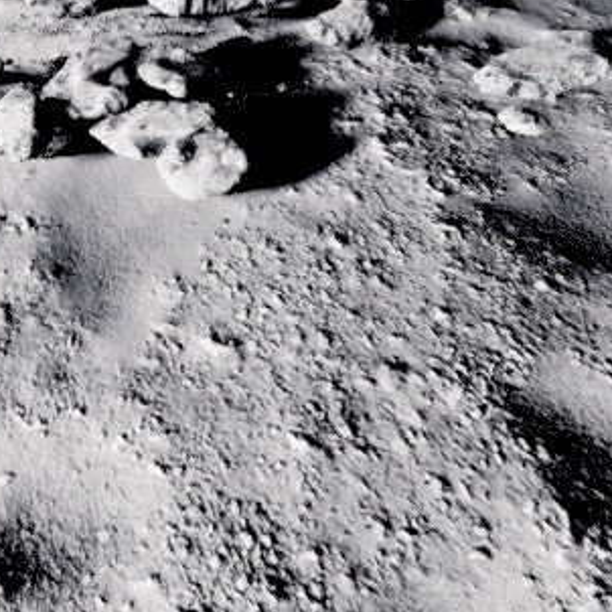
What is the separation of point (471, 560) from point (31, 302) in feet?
7.20

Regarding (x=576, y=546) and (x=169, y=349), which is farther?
(x=169, y=349)

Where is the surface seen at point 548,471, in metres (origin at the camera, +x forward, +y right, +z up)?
(2.56, 0.85, -0.57)

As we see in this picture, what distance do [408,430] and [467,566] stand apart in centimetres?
50

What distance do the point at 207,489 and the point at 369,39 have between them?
3.48 m

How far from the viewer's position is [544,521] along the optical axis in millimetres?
2440

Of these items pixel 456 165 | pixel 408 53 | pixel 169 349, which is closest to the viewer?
pixel 169 349

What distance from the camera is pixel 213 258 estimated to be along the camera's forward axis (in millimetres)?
3270

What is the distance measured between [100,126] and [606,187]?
2.81 meters

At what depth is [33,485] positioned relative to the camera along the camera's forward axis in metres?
2.52

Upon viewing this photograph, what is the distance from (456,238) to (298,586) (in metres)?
1.83

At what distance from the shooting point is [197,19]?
16.9ft

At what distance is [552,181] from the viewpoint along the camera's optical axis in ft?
12.0

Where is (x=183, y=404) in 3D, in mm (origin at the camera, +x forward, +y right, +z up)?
(2717, -517, -390)

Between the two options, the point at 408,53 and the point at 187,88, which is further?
the point at 408,53

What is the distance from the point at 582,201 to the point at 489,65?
131 centimetres

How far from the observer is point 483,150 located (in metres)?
3.84

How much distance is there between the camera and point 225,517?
95.3 inches

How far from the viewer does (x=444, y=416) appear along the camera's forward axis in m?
2.70

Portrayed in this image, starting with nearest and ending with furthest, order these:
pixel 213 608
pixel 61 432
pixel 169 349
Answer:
pixel 213 608, pixel 61 432, pixel 169 349

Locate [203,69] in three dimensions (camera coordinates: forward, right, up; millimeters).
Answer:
(4057, -678, 1565)

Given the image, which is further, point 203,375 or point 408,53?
point 408,53

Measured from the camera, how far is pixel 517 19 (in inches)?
197
